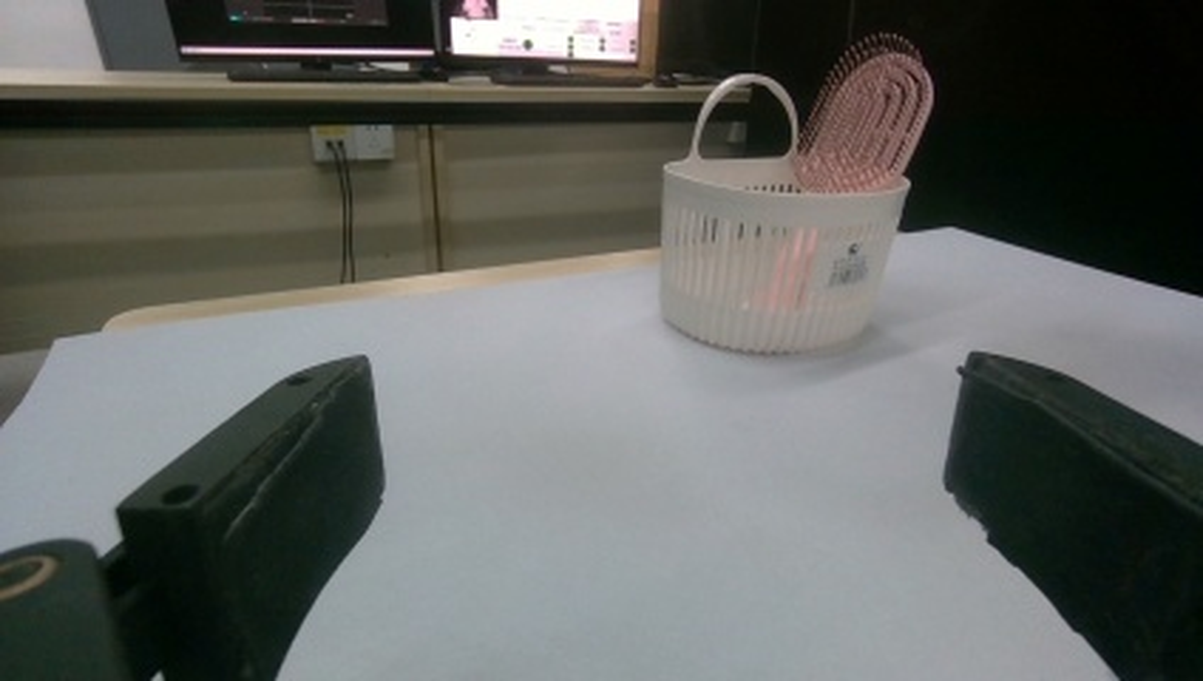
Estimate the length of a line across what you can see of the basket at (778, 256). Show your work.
Real size ~ 13.8 cm
Edges: (664, 188), (884, 255)
Size in the image = sqrt((884 - 664)**2 + (255 - 188)**2) = 230 px
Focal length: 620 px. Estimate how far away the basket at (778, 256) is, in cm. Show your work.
Depth = focal length * real size / size in the image = 620 * 13.8 / 230 = 37.2 cm
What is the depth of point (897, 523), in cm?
24.6
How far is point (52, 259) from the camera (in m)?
1.194
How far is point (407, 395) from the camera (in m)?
0.319
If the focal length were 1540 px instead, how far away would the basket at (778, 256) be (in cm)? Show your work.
Depth = focal length * real size / size in the image = 1540 * 13.8 / 230 = 92.4 cm
